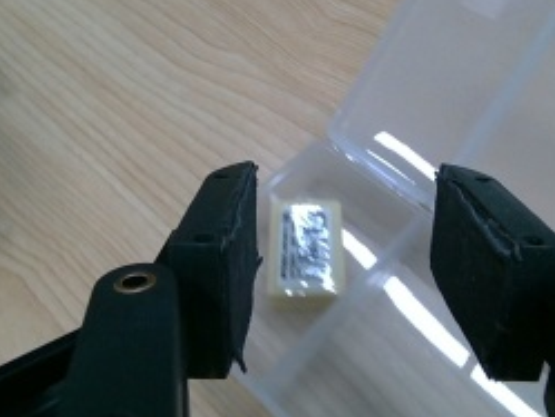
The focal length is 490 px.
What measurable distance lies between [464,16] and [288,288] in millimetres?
98

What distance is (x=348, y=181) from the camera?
0.175 meters

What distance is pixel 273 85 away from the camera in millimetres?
204

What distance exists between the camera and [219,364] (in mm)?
81

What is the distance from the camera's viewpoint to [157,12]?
235 millimetres

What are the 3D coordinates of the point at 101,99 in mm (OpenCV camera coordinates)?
(-73, -46, 204)

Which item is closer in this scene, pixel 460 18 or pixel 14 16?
pixel 460 18

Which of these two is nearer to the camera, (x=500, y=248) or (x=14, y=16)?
(x=500, y=248)

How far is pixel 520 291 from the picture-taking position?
7.2 centimetres

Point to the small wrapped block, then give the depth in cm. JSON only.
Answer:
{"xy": [306, 250], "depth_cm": 15.4}

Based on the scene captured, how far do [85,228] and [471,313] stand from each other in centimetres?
13.3

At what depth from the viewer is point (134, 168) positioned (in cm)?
18.4

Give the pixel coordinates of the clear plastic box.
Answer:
(549, 130)

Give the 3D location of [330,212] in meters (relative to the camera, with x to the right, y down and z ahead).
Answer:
(0.018, 0.001, 0.163)

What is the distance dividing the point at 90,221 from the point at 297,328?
0.268 feet

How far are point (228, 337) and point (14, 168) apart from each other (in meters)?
0.145

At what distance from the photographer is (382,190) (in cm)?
17.1

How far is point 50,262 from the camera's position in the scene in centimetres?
16.5

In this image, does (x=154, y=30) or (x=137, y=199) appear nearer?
(x=137, y=199)
